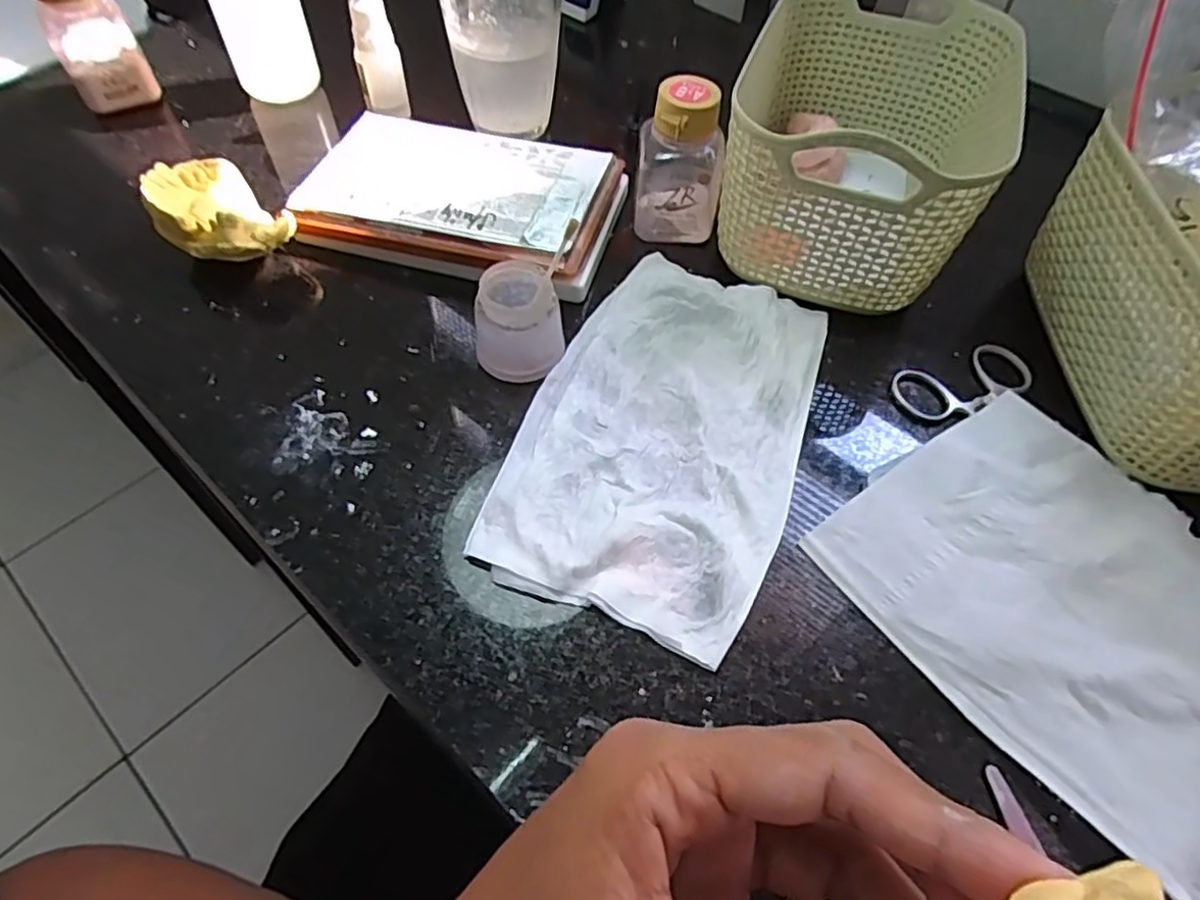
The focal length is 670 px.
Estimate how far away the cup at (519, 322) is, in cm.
29.3
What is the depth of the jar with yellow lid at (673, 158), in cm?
33.3
